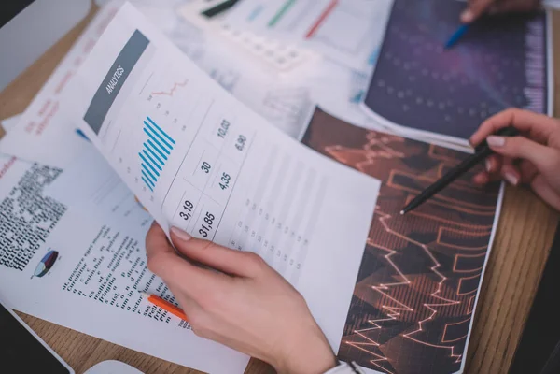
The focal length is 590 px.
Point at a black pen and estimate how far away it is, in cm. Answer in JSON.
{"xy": [457, 170], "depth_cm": 47.4}
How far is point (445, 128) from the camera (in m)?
0.53
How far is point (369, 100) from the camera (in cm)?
54.4
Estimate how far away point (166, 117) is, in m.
0.43
